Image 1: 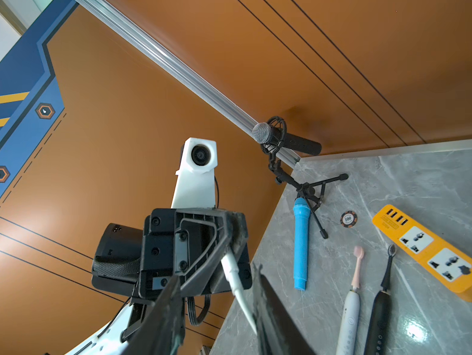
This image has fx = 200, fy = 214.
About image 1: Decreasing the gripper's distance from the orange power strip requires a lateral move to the right.
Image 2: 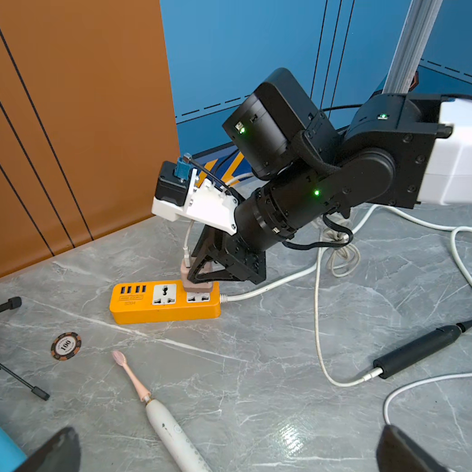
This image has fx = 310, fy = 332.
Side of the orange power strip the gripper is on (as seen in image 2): right
